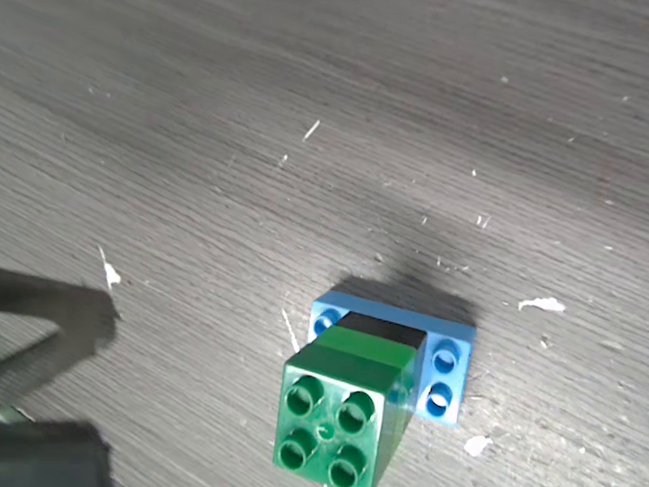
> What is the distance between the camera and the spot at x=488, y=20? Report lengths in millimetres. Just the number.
197
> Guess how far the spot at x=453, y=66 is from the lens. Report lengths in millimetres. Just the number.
204
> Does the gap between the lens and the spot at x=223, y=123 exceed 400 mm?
no
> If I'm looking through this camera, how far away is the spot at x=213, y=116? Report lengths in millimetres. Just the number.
247
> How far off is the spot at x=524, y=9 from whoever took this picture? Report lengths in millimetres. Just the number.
192
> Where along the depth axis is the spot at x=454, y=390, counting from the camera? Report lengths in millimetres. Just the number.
199
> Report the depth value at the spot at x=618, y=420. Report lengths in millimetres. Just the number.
197
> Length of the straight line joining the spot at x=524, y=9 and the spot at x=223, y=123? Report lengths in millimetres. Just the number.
133
